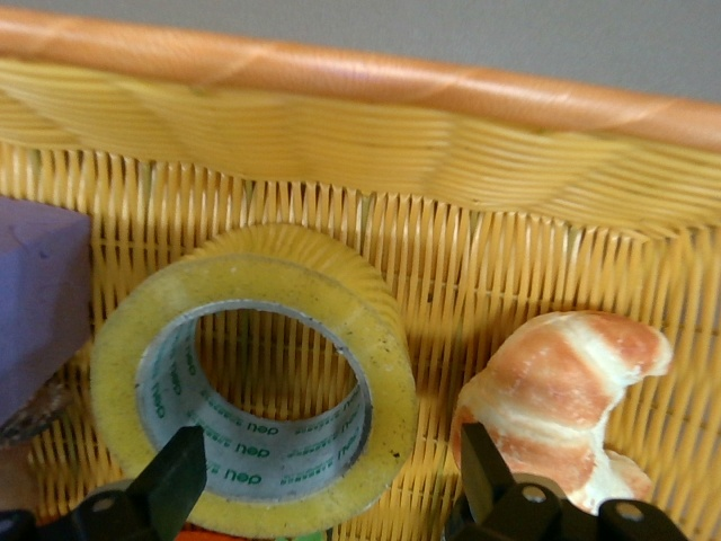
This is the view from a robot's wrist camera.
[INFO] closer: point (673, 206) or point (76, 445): point (673, 206)
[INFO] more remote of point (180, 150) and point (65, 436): point (65, 436)
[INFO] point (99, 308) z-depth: 18 cm
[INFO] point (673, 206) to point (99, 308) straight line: 22 cm
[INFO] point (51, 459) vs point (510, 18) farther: point (51, 459)
